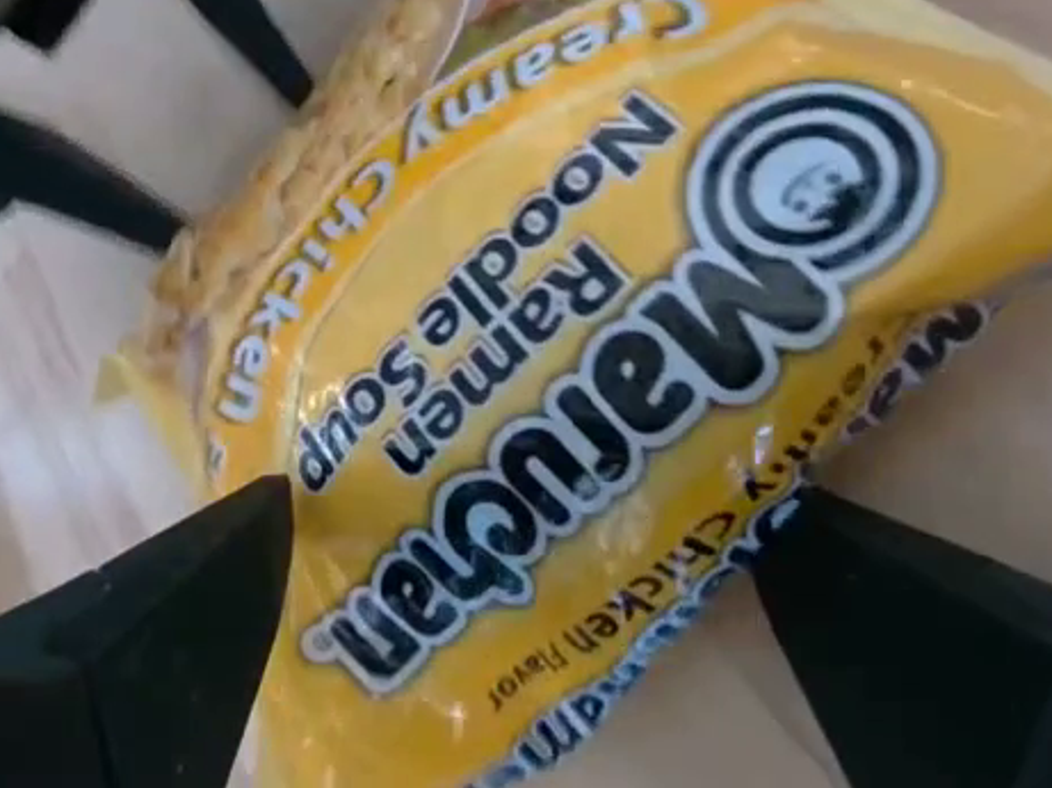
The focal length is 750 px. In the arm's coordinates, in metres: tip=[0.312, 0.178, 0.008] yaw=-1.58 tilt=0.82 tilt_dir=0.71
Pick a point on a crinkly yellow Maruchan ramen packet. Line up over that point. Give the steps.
Crinkly yellow Maruchan ramen packet: pixel (637, 195)
Going straight down, the gripper lands at: (534, 510)
Gap right in the picture ≈ 0.027 m
Gap up in the picture ≈ 0.033 m
Picture right, in the arm's axes = (cos(yaw), sin(yaw)) = (cos(-1.58), sin(-1.58)) = (-0.009, -1.000)
Picture up, in the arm's axes = (-sin(yaw), cos(yaw)) = (1.000, -0.009)
Move = gap right · picture right + gap up · picture up = 0.027 · (-0.009, -1.000) + 0.033 · (1.000, -0.009) = (0.033, -0.027) m
New position = tip + move = (0.312, 0.178) + (0.033, -0.027) = (0.345, 0.151) m
Length of the move = √(0.033² + (-0.027)²) = 0.043 m
Already lined up (within 0.02 m)? 0.043 ≥ 0.02, so no
